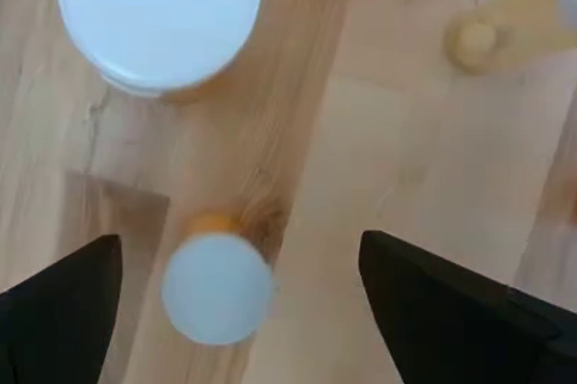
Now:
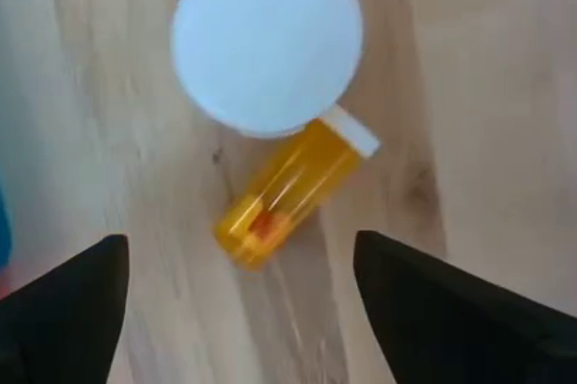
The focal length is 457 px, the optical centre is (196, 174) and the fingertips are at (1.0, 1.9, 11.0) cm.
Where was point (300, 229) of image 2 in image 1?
[143, 215]
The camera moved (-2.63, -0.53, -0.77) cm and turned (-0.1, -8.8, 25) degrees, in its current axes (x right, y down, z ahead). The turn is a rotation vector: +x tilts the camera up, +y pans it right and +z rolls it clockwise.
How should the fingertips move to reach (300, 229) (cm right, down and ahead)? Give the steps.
In image 1: (143, 215)
Lens distortion: small
Without the rotation = (143, 215) rotated by (0.1, 8.8, -25) degrees = (233, 218)
Parallax in x = 233 - 300 = -67 px
Pixels from centre = 233 - 196 = 37 px
Depth = (focal length * move right - pixels from centre * move ahead) / parallax = (457 * (-2.63) - 37 * (-0.77)) / (-67) = (-1201.91 - (-28.49)) / (-67) = -1173.42 / (-67) = 17.5 cm
Right of the camera = (x - centre x) * depth / focal length = (300 - 196) * 17.5 / 457 = 4.0 cm
Down from the camera = (y - centre y) * depth / focal length = (229 - 174) * 17.5 / 457 = 2.1 cm
From the fingertips = (right, down, depth) - fingertips = (4.0, 2.1, 17.5) - (1.0, 1.9, 11.0) = (3.0, 0.2, 6.5) cm
Would closing now pinch that exact spot? no
